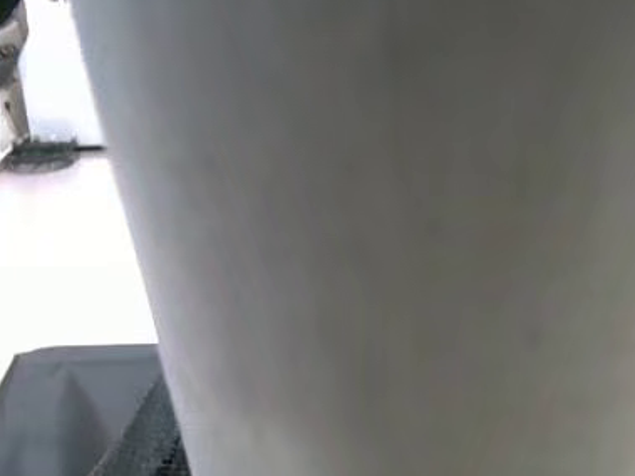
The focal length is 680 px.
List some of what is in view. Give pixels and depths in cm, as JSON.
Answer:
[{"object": "leg", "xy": [439, 245], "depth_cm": 4.5}]

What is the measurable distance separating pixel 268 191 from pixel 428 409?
0.067ft

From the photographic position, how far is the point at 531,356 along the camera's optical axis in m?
0.048

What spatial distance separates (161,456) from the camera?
0.215 ft

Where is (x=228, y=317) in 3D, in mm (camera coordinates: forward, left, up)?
(52, 7, -6)

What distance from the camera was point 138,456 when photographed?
67mm

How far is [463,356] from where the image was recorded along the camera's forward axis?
4.8cm

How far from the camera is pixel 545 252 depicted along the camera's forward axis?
4.4 cm

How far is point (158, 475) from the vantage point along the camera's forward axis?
0.064 m

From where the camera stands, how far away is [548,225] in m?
0.043

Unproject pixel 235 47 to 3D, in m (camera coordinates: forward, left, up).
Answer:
(0.042, 0.005, 0.012)

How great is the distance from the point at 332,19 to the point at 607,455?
0.130 ft

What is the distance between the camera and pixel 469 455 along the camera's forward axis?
52mm

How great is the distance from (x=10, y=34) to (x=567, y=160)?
192 millimetres
